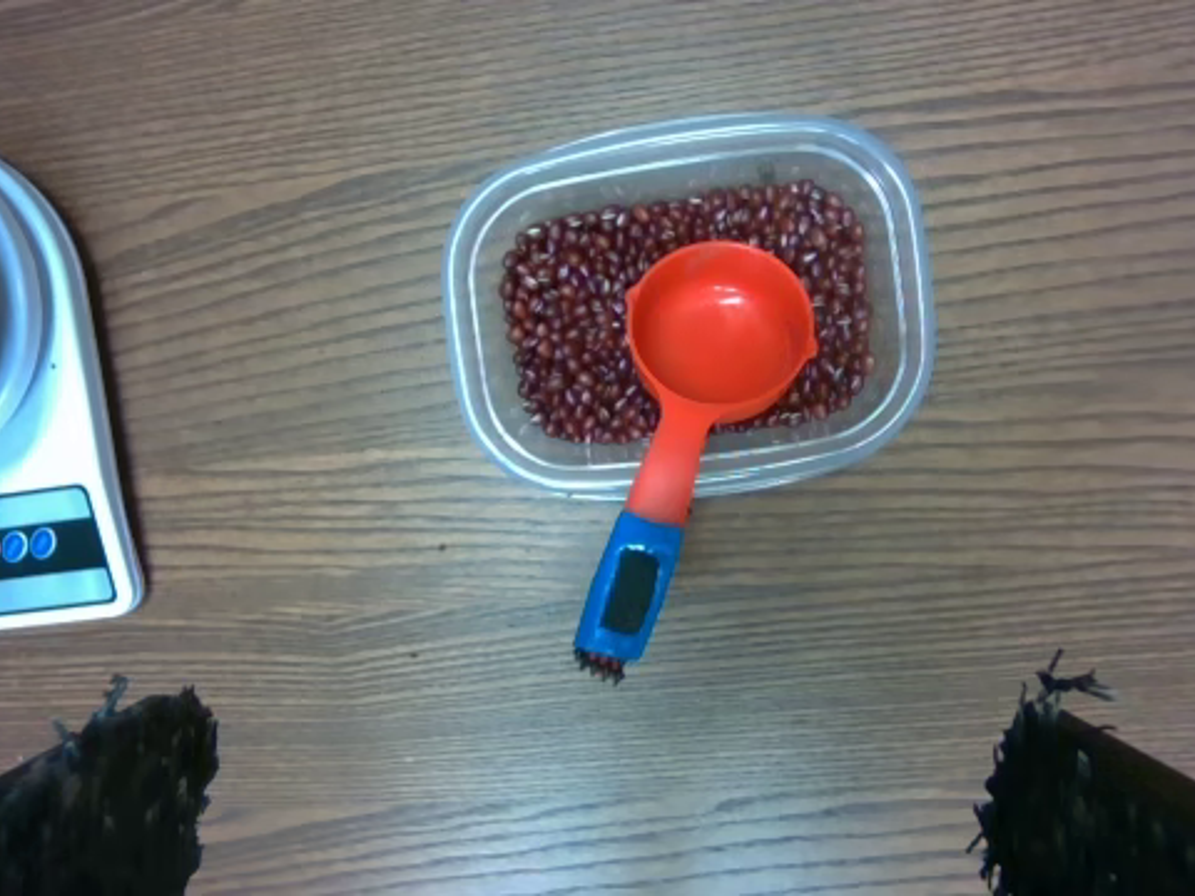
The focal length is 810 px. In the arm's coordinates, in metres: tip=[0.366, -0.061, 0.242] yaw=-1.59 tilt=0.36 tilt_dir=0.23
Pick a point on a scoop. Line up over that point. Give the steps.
Scoop: pixel (723, 312)
Spot straight below the gripper: (662, 512)
Gap right in the image ≈ 0.020 m
Gap up in the image ≈ 0.066 m
Image right, in the arm's axes = (cos(yaw), sin(yaw)) = (cos(-1.59), sin(-1.59)) = (-0.019, -1.000)
Image up, in the arm's axes = (-sin(yaw), cos(yaw)) = (1.000, -0.019)
Move = gap right × image right + gap up × image up = 0.020 × (-0.019, -1.000) + 0.066 × (1.000, -0.019) = (0.066, -0.021) m
Goal = tip + move = (0.366, -0.061) + (0.066, -0.021) = (0.432, -0.082) m
Length of the move = √(0.066² + (-0.021)²) = 0.069 m
Lined up before moving (within 0.02 m)? 0.069 ≥ 0.02, so no
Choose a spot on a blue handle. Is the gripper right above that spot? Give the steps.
Blue handle: pixel (628, 588)
Spot straight below the gripper: (662, 512)
Gap right in the image ≈ -0.010 m
Gap up in the image ≈ -0.023 m
Image right, in the arm's axes = (cos(yaw), sin(yaw)) = (cos(-1.59), sin(-1.59)) = (-0.019, -1.000)
Image up, in the arm's axes = (-sin(yaw), cos(yaw)) = (1.000, -0.019)
Move = gap right × image right + gap up × image up = -0.010 × (-0.019, -1.000) + (-0.023) × (1.000, -0.019) = (-0.023, 0.010) m
Goal = tip + move = (0.366, -0.061) + (-0.023, 0.010) = (0.343, -0.051) m
Length of the move = √((-0.023)² + 0.010²) = 0.025 m
Lined up (within 0.02 m)? 0.025 ≥ 0.02, so no
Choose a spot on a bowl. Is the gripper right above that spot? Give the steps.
Bowl: pixel (651, 163)
Spot straight below the gripper: (662, 512)
Gap right in the image ≈ -0.006 m
Gap up in the image ≈ 0.115 m
Image right, in the arm's axes = (cos(yaw), sin(yaw)) = (cos(-1.59), sin(-1.59)) = (-0.019, -1.000)
Image up, in the arm's axes = (-sin(yaw), cos(yaw)) = (1.000, -0.019)
Move = gap right × image right + gap up × image up = -0.006 × (-0.019, -1.000) + 0.115 × (1.000, -0.019) = (0.115, 0.004) m
Goal = tip + move = (0.366, -0.061) + (0.115, 0.004) = (0.481, -0.057) m
Length of the move = √(0.115² + 0.004²) = 0.115 m
Lined up (within 0.02 m)? 0.115 ≥ 0.02, so no
